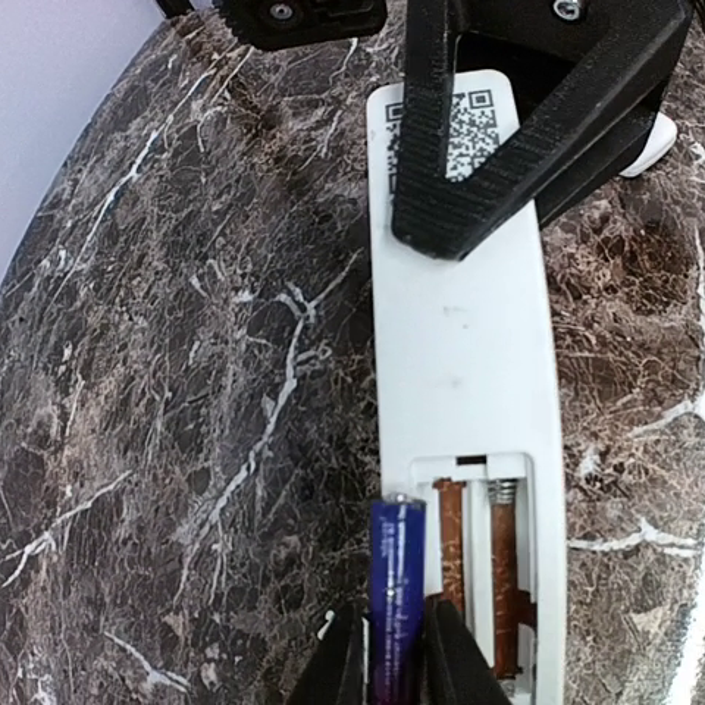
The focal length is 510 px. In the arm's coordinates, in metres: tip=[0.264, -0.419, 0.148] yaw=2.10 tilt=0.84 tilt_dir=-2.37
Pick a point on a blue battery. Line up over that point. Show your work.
Blue battery: at (398, 517)
Going straight down, the gripper lands at: (396, 621)
Offset right in the picture ≈ 0.005 m
Offset up in the picture ≈ 0.021 m
Picture right, in the arm's axes = (cos(yaw), sin(yaw)) = (cos(2.10), sin(2.10)) = (-0.505, 0.863)
Picture up, in the arm's axes = (-sin(yaw), cos(yaw)) = (-0.863, -0.505)
Move = offset right × picture right + offset up × picture up = 0.005 × (-0.505, 0.863) + 0.021 × (-0.863, -0.505) = (-0.021, -0.006) m
Goal = tip + move = (0.264, -0.419) + (-0.021, -0.006) = (0.243, -0.425) m
Distance to move = √((-0.021)² + (-0.006)²) = 0.022 m
Already lined up (within 0.02 m)? 0.022 ≥ 0.02, so no
